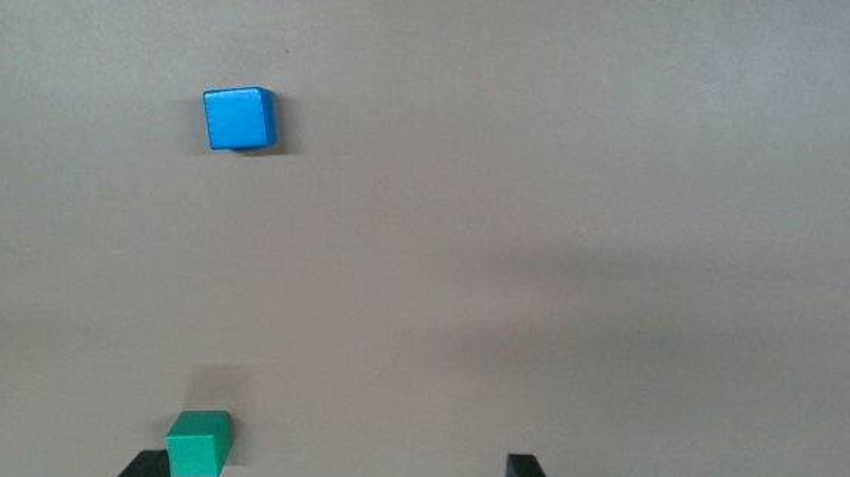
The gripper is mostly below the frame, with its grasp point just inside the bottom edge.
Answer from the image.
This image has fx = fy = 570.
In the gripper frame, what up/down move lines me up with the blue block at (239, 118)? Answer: Up by 0.143 metres.
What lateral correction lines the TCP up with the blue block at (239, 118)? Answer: Left by 0.108 metres.
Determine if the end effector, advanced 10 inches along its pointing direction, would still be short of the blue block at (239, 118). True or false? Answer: True.
